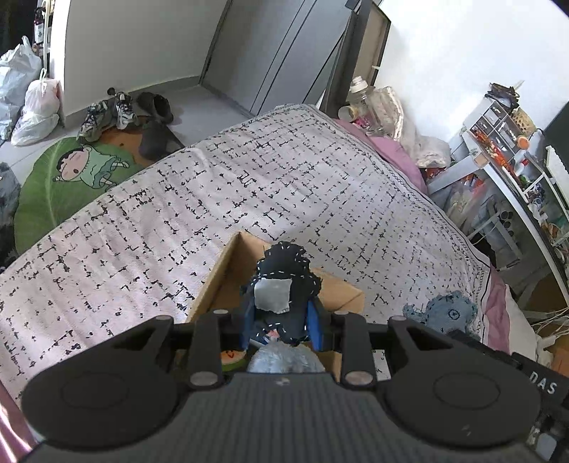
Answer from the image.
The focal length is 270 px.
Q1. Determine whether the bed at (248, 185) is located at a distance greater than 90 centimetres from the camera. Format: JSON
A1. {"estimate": false}

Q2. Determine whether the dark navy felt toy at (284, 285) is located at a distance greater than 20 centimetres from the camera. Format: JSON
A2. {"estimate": false}

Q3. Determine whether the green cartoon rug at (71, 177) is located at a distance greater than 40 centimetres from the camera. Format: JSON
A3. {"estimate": true}

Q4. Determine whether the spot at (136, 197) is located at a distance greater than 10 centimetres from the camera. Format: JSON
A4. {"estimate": true}

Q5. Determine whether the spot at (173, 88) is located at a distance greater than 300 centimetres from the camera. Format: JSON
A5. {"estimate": false}

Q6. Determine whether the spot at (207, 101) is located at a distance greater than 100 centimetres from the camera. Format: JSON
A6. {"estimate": true}

